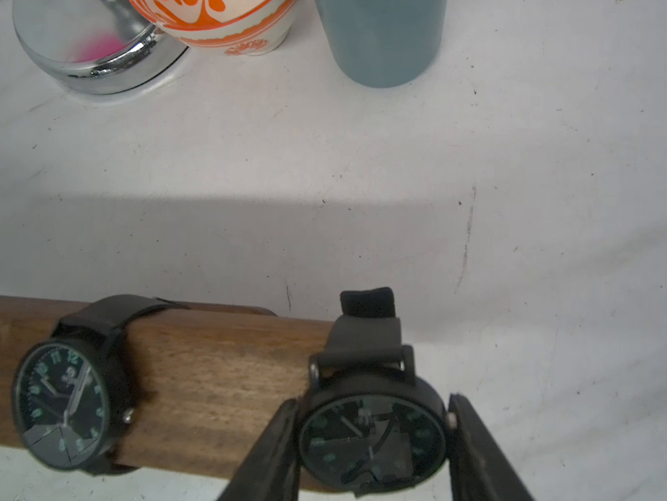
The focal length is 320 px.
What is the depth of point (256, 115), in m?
0.227
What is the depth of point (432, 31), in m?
0.185
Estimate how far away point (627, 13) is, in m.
0.213
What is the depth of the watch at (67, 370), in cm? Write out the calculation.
Actual span ≈ 3.9 cm
Edge pixels: (23, 357), (137, 393)
Span in the image = √((137 - 23)² + (393 - 357)²) = 120 px
Distance from the camera = focal length × actual span / span in the image = 320 × 3.9 / 120 = 10.4 cm
